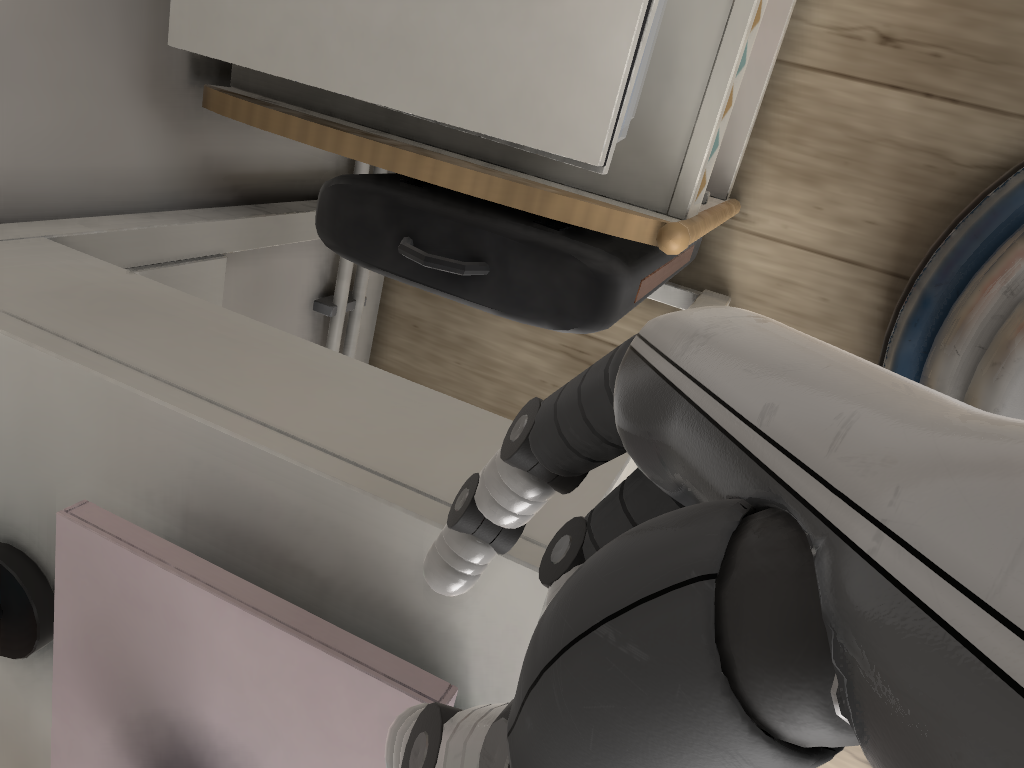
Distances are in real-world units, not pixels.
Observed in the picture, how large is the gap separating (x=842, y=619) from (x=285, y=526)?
0.31 meters

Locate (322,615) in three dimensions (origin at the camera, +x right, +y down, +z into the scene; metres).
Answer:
(-0.091, 0.111, 0.364)

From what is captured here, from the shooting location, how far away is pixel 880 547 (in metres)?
0.09

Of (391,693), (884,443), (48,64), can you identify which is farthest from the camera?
(48,64)

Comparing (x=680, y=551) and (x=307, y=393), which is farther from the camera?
(x=307, y=393)

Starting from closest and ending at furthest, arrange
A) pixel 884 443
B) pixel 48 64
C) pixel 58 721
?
1. pixel 884 443
2. pixel 58 721
3. pixel 48 64

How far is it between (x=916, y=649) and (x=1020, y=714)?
0.01 metres

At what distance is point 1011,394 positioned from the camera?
60.6cm

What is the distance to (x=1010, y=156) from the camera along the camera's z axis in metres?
0.81

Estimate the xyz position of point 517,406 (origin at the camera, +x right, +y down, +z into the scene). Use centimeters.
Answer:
(0.8, 3.3, 110.5)

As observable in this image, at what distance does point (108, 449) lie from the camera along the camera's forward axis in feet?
1.27

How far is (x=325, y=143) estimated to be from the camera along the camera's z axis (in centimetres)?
59.7

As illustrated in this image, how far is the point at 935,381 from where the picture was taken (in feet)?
2.27

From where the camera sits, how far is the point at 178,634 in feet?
1.06

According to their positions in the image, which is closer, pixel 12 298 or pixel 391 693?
pixel 391 693

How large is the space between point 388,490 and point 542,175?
0.36m

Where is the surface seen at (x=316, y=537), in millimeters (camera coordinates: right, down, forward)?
(-91, 71, 353)

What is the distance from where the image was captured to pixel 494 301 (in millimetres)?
573

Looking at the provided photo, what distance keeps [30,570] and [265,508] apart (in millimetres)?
178

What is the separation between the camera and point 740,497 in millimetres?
113

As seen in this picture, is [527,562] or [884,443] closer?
[884,443]

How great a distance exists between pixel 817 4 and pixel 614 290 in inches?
20.60

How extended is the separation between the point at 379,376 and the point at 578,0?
253mm
